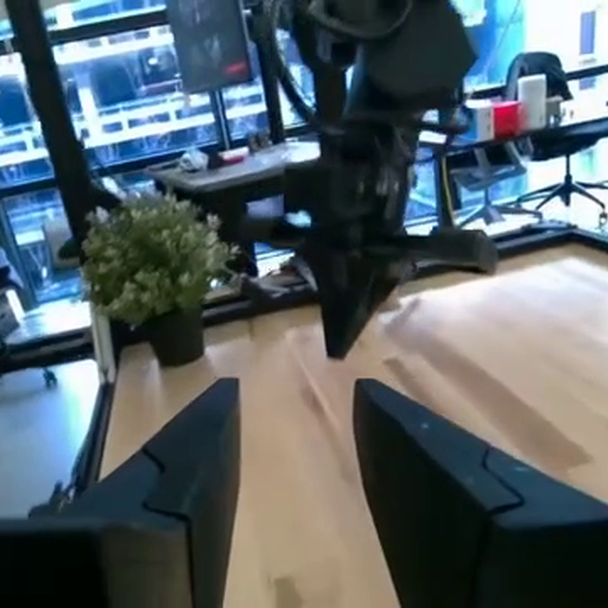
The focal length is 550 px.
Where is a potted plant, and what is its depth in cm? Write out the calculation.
Location: (154, 262)
Endpoints: (135, 325), (172, 198)
Span in the image = sqrt((172 - 135)**2 + (325 - 198)**2) = 132 px
Real span ~ 15.9 cm
Distance from the camera = focal length * real span / span in the image = 550 * 15.9 / 132 = 66.2 cm
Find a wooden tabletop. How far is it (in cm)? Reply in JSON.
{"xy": [581, 353], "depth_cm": 56.6}
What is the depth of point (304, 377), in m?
0.632
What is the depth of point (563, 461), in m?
0.428
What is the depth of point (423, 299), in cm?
76.8
